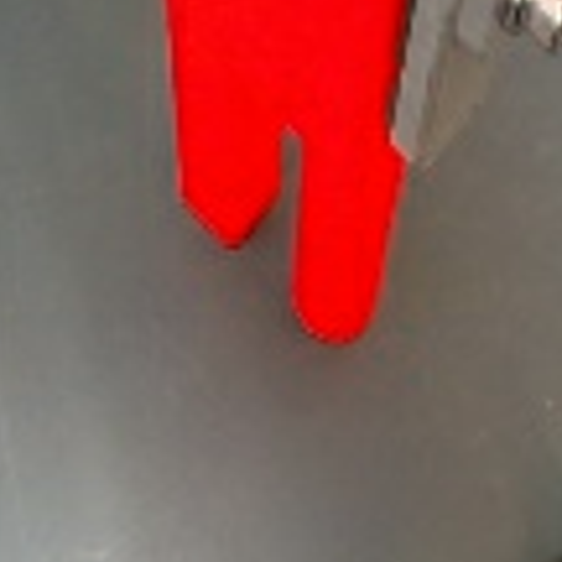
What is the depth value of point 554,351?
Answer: about 196 mm
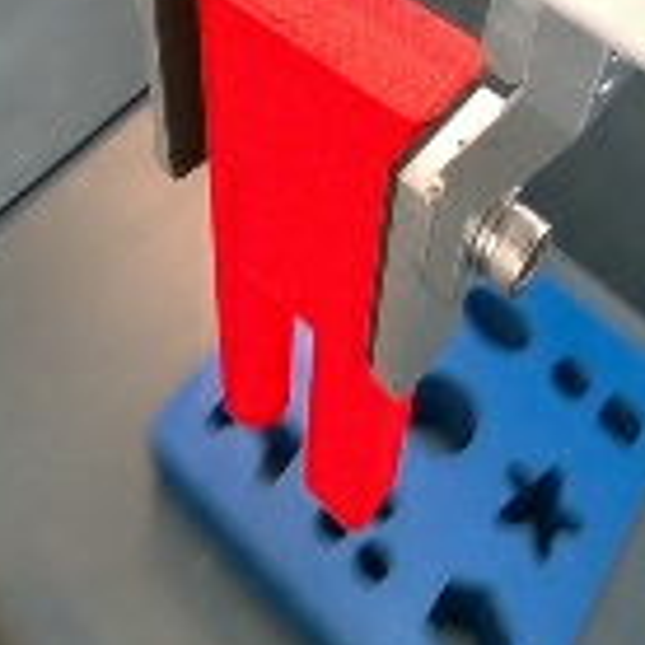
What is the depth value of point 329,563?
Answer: about 380 mm
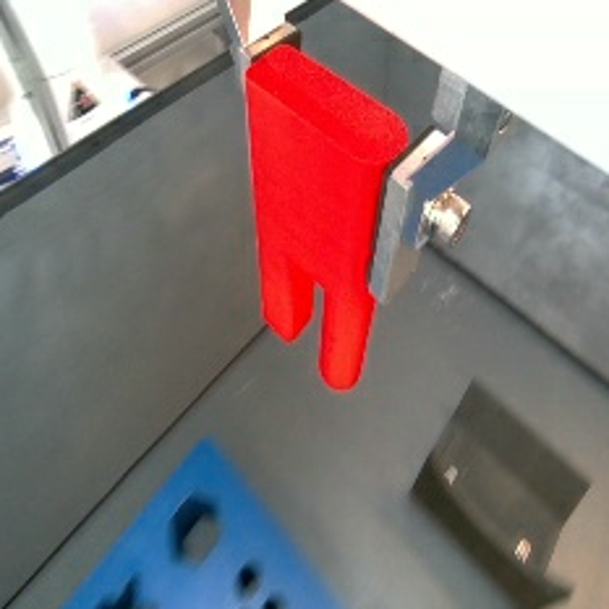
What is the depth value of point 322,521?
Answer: about 389 mm
